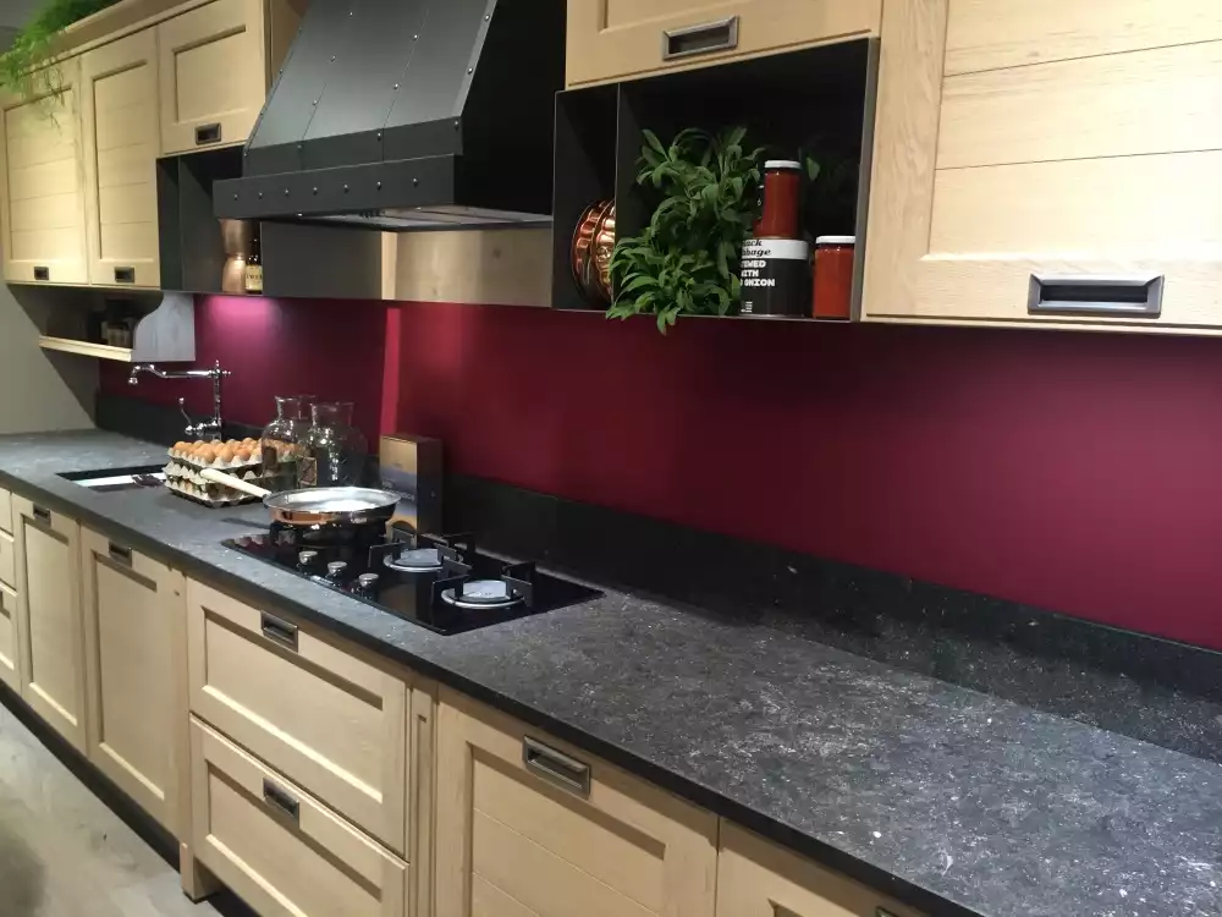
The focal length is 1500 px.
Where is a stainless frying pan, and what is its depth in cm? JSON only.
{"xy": [317, 503], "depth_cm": 318.6}
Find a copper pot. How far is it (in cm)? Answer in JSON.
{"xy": [594, 252], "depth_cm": 249.9}
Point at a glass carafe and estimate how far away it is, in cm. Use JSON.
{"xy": [285, 440], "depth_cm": 345.5}
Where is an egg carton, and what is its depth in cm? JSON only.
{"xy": [208, 493], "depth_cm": 342.4}
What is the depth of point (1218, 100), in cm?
188.5
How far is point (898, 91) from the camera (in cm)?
210.3
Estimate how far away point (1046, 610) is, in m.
2.316
